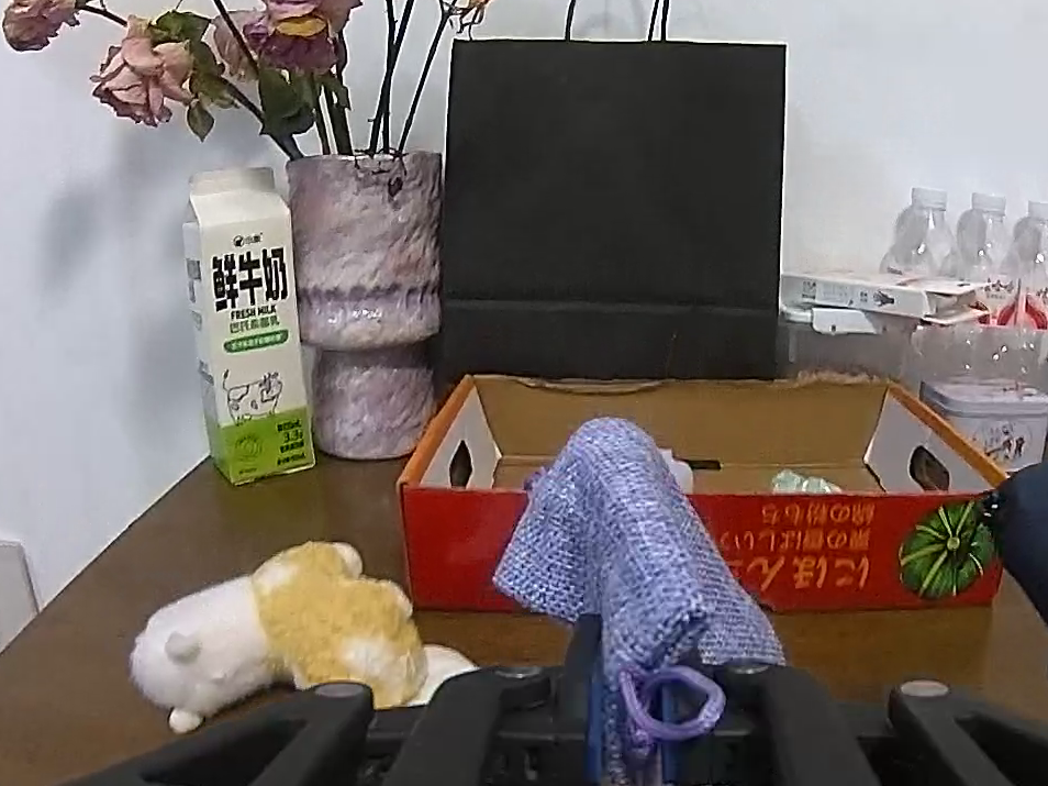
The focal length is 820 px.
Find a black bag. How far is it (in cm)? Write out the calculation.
Location: (613, 205)
Edges: (443, 166), (784, 165)
Apparent span = sqrt((784 - 443)**2 + (166 - 165)**2) = 341 px
True span ~ 25.0 cm
Depth = focal length * true span / apparent span = 820 * 25.0 / 341 = 60.1 cm
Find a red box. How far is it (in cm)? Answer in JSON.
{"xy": [825, 576], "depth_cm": 41.3}
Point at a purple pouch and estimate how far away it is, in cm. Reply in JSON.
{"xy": [636, 578], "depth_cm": 12.9}
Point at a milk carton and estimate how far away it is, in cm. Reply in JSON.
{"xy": [245, 325], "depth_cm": 54.8}
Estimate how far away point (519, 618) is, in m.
0.412
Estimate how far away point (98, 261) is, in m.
0.675
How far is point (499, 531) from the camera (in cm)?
39.9
